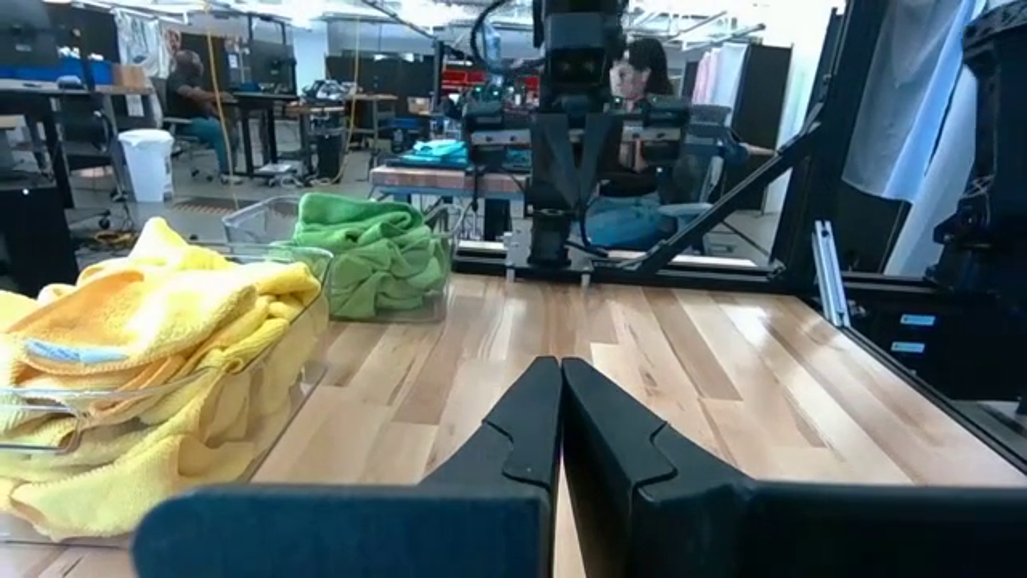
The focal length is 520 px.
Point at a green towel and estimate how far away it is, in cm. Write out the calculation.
Position in the image: (390, 267)
Opposite edges: (362, 318), (377, 202)
Size in pixels = √((377 − 362)² + (318 − 202)²) = 117 px
Actual size ≈ 13.5 cm
Depth = focal length × actual size / size in pixels = 520 × 13.5 / 117 = 60.0 cm
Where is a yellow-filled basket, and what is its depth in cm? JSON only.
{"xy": [113, 468], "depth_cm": 25.4}
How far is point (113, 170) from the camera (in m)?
4.674
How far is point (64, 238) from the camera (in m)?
2.930
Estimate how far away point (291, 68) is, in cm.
489.3
